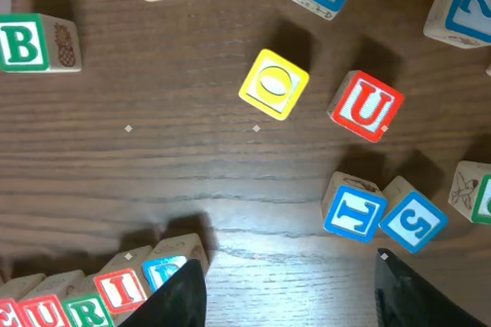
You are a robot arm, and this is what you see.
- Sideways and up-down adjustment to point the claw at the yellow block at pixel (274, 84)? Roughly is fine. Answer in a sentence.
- Centering the claw on the yellow block at pixel (274, 84) means moving it 0 cm to the left and 3 cm up.
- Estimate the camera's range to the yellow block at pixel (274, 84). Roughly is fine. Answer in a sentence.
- The depth of the yellow block at pixel (274, 84) is 18 cm.
